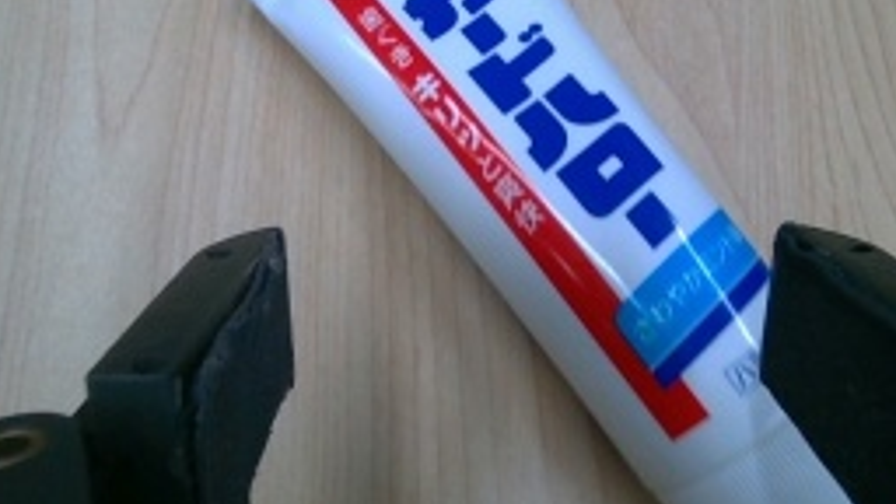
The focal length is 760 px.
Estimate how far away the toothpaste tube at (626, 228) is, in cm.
13.1
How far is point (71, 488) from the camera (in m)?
0.057
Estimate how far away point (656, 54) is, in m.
0.178
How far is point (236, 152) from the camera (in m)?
0.154
